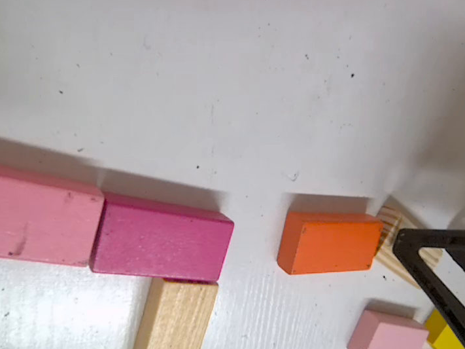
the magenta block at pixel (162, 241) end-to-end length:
2 inches.
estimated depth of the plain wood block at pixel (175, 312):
8 inches.
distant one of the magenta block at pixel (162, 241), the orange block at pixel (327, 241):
The orange block.
